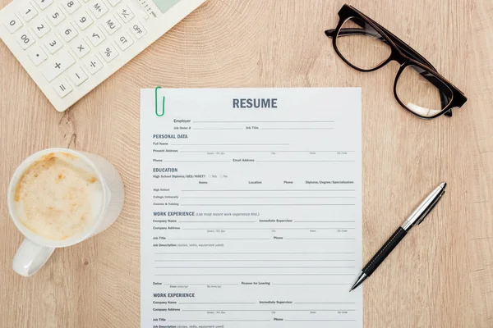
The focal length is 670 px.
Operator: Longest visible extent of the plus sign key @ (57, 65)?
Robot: 3.2 centimetres or so.
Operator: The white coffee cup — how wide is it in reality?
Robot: Somewhere near 8.6 centimetres.
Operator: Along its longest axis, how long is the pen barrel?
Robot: It measures roughly 5.4 centimetres.
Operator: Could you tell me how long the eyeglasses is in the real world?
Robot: close to 14.0 centimetres
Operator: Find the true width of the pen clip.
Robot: Best guess: 0.5 centimetres.
